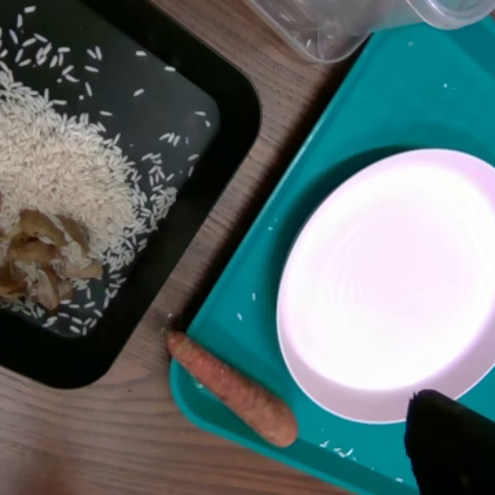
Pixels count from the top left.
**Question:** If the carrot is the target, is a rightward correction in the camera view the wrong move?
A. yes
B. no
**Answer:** B

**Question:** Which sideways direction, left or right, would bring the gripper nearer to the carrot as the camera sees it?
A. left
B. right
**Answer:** B

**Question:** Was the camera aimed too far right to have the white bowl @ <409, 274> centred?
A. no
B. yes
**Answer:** A

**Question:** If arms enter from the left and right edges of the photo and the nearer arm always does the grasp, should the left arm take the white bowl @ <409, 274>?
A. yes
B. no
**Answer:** B

